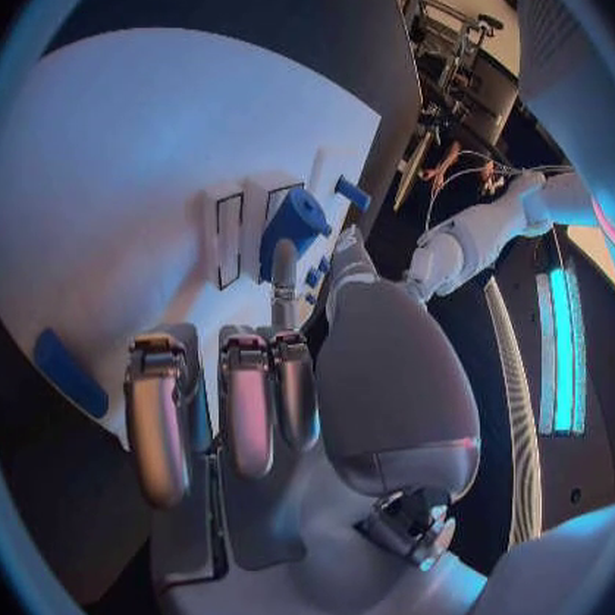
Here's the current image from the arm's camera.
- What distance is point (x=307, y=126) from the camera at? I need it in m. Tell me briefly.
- 0.131 metres.
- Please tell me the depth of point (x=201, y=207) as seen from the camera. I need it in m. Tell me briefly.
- The camera is 0.098 metres from point (x=201, y=207).
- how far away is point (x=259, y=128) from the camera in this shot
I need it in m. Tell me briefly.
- I'd estimate 0.099 metres.
